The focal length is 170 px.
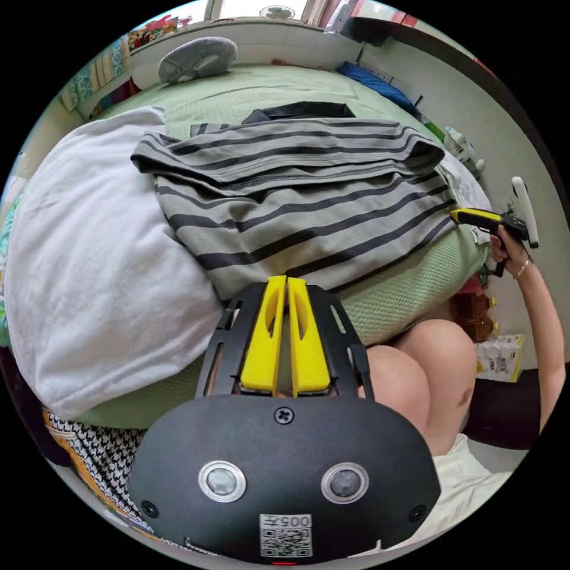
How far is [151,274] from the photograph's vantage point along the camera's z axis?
96 mm

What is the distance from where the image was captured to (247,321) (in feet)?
0.29

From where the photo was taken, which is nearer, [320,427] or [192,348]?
[320,427]

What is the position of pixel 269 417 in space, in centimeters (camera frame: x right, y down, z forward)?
(-0.6, 4.3, 4.6)

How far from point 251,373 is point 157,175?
194 mm

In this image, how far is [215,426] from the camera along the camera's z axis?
0.04 meters

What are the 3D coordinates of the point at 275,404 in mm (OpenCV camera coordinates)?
(-4, 40, 50)

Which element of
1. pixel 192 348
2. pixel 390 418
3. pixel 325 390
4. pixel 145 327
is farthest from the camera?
pixel 192 348

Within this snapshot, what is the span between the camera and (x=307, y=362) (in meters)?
0.07

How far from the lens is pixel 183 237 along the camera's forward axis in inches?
4.29

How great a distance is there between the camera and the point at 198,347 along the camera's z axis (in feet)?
0.40

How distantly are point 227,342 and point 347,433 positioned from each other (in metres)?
0.06

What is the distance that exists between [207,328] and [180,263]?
5.7 cm

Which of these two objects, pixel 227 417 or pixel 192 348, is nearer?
pixel 227 417

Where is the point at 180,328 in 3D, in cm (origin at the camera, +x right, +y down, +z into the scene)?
(-8.2, 3.0, 11.0)

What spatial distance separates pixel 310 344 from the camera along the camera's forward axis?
78 mm

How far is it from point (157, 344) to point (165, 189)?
13.1 centimetres

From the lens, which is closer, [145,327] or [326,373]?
[326,373]

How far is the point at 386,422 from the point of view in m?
0.04

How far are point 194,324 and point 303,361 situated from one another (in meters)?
0.09

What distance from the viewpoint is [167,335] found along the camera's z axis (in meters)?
0.10

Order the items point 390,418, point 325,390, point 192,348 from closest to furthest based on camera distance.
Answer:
point 390,418 → point 325,390 → point 192,348
